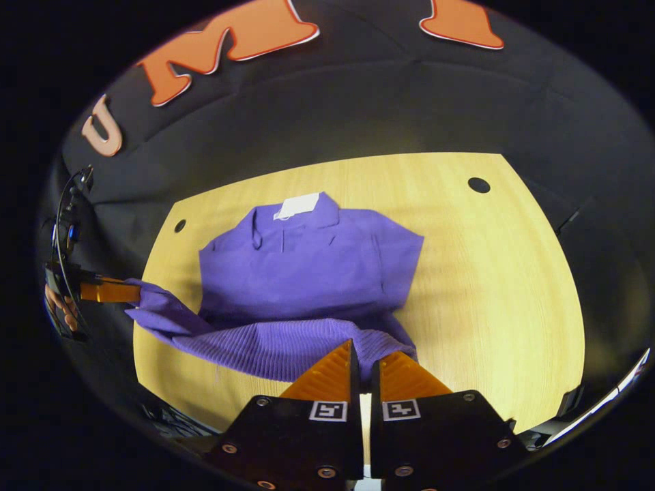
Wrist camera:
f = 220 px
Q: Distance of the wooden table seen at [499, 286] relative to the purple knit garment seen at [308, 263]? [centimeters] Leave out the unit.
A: 33.1
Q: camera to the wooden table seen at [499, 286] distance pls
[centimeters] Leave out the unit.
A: 27.0
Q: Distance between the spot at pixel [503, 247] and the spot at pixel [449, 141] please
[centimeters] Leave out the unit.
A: 32.3
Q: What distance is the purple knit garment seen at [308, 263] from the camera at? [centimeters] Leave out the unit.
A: 38.4
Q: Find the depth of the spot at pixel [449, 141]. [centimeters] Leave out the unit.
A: 42.5
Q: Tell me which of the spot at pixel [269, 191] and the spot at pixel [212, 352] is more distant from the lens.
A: spot at pixel [269, 191]
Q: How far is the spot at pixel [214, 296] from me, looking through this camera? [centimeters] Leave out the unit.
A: 38.6
